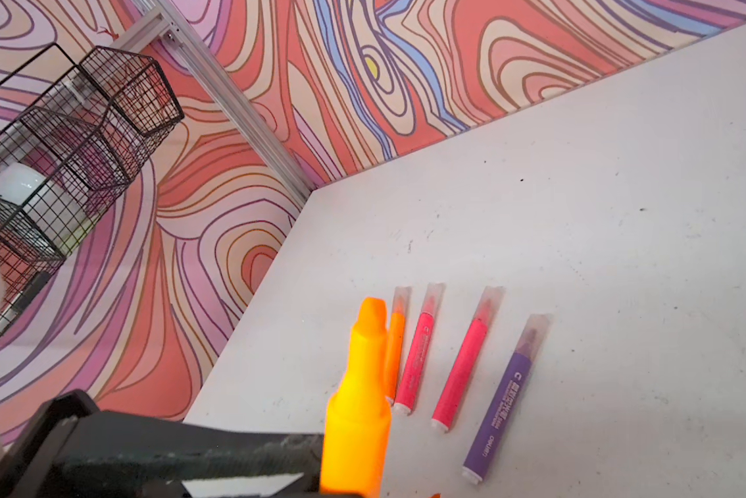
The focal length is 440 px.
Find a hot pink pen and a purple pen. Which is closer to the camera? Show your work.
Hot pink pen: at (463, 367), depth ≈ 38.0 cm
Purple pen: at (489, 436), depth ≈ 32.9 cm
Compare the depths: 32.9 < 38.0
Closer to the camera: purple pen
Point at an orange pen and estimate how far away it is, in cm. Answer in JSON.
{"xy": [358, 414], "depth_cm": 11.0}
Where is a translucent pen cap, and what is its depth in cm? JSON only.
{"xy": [537, 323], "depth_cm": 36.7}
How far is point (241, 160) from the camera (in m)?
0.83
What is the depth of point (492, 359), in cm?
38.1
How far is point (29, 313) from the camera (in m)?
0.57
